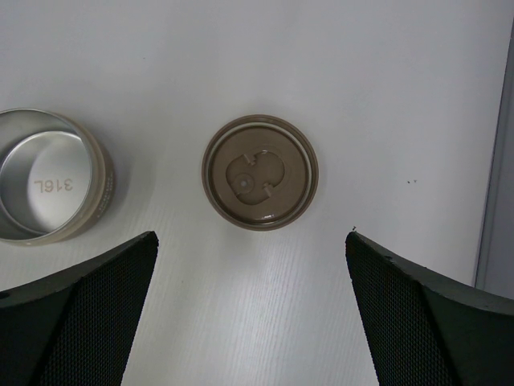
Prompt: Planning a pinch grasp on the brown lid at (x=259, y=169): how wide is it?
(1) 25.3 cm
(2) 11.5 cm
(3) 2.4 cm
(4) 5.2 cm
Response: (2)

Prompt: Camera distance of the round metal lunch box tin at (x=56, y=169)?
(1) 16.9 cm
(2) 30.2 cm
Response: (2)

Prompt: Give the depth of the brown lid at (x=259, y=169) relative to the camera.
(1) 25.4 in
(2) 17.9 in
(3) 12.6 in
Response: (3)

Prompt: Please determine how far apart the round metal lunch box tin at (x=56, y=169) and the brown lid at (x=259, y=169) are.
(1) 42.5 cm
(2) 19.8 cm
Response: (2)

